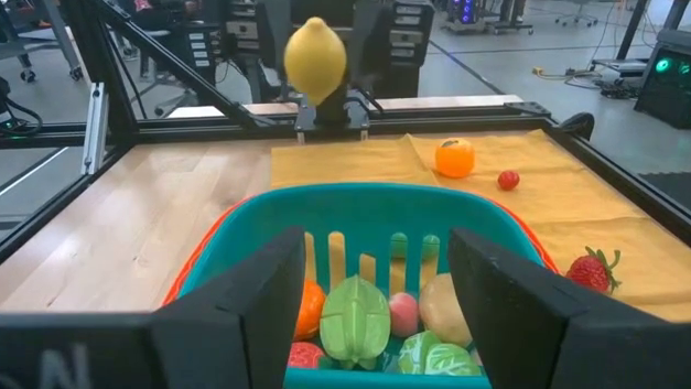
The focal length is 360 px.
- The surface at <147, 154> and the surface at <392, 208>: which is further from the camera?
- The surface at <147, 154> lies farther out.
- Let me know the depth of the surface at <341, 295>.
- It's roughly 27.2 centimeters from the lens.
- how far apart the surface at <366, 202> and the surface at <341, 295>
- 7.5 centimeters or so.
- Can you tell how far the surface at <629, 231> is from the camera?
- The surface at <629, 231> sits about 38.4 centimeters away.
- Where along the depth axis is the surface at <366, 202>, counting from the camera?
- Estimated at 29.1 centimeters.
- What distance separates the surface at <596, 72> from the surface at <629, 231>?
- Just about 393.4 centimeters.
